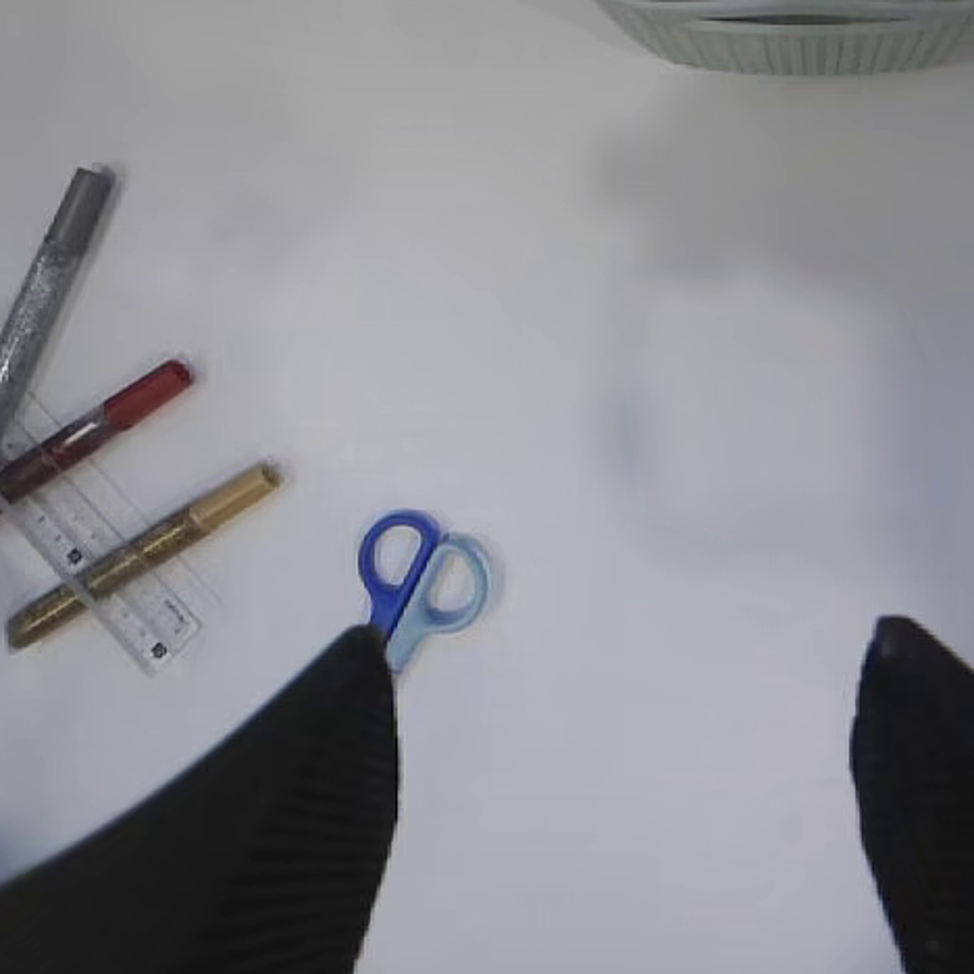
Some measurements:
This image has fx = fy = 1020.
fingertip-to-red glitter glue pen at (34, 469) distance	37 cm
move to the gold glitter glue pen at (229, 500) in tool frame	Left 14 cm, down 11 cm and forward 25 cm
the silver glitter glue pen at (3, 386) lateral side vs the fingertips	Left
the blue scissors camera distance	38 cm
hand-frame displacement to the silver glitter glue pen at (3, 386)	Left 24 cm, down 8 cm and forward 29 cm
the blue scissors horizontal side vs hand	Left
